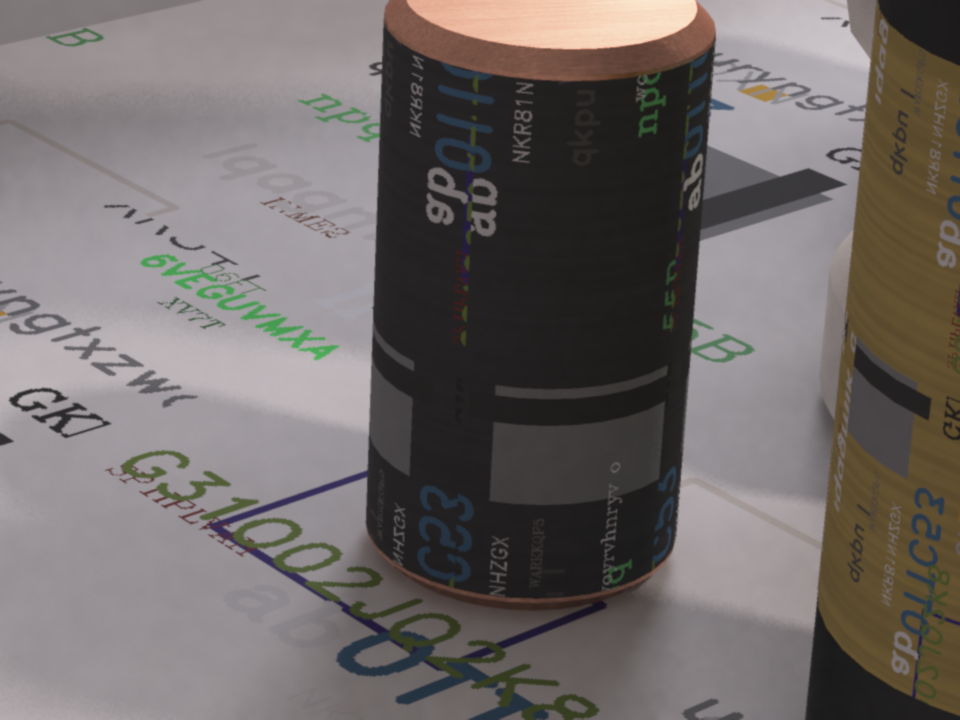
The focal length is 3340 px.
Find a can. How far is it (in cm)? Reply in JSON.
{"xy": [535, 292], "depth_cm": 65.3}
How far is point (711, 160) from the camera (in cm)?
92.5
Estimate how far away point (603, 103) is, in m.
0.638
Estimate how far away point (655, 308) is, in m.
0.665
